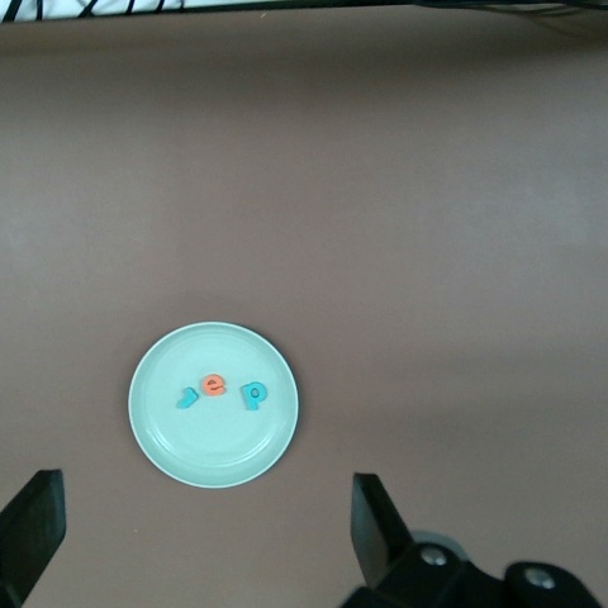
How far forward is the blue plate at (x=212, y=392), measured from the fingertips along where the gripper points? About 41.9 cm, forward only.
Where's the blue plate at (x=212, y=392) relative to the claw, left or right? Left, I think.
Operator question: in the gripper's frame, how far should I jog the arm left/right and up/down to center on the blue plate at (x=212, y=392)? You'd move 2.5 cm to the left and 9.3 cm down.
